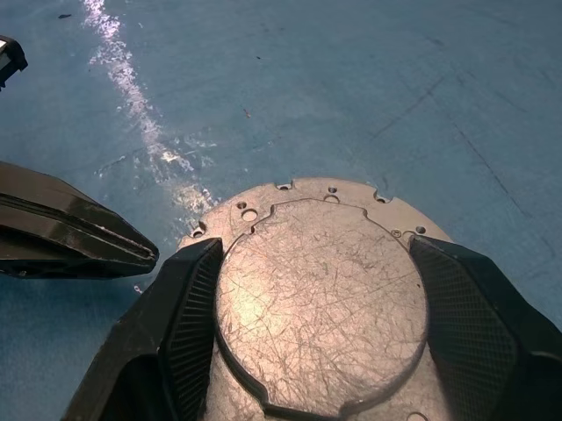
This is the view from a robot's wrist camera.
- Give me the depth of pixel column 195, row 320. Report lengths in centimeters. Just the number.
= 7.7
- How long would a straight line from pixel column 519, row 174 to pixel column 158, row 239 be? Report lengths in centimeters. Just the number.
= 18.1
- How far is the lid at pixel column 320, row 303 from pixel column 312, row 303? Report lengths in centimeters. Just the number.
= 0.2
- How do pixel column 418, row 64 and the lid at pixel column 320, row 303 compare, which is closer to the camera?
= lid at pixel column 320, row 303
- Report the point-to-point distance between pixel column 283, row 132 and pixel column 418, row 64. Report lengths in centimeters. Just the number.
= 10.8
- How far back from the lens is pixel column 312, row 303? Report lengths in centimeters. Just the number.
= 8.7
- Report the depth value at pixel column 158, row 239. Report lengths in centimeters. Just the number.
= 15.5
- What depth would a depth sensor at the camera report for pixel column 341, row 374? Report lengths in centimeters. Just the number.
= 7.6
